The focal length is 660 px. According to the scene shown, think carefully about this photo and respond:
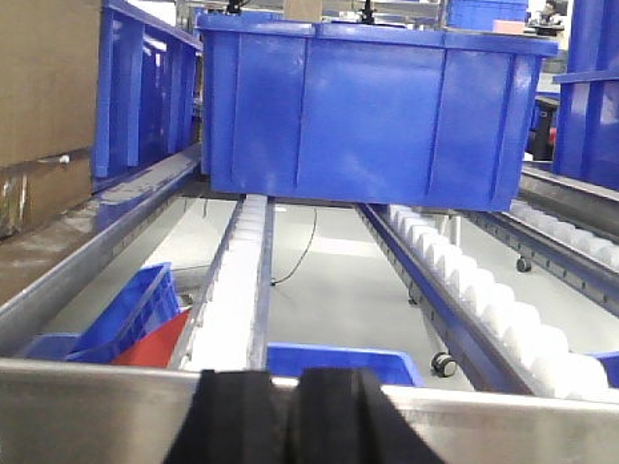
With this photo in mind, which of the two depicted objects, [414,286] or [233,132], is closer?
[414,286]

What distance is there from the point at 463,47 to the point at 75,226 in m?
0.430

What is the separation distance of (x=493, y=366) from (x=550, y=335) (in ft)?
0.106

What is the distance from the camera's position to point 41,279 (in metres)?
0.281

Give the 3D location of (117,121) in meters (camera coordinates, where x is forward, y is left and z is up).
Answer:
(0.630, 0.184, 0.106)

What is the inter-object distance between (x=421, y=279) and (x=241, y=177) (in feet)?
0.906

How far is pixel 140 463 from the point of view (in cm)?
18.7

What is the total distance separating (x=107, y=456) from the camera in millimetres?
183

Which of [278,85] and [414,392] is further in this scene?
[278,85]

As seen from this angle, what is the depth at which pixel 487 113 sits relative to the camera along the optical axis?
66.9 cm

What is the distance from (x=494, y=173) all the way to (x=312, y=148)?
188mm

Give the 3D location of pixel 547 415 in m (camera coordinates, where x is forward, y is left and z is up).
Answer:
(0.192, -0.067, -0.052)

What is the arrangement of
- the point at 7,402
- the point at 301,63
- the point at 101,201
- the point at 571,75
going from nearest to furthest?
the point at 7,402 < the point at 101,201 < the point at 301,63 < the point at 571,75

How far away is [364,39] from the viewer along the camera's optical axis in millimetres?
634

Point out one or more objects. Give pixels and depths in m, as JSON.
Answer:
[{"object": "rail", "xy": [28, 456], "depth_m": 0.182}, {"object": "roller lanes", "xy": [479, 297], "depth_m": 0.374}]

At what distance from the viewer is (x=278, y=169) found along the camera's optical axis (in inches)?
26.39

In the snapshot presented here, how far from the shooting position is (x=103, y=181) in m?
0.577

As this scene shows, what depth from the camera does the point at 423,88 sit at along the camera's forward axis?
656mm
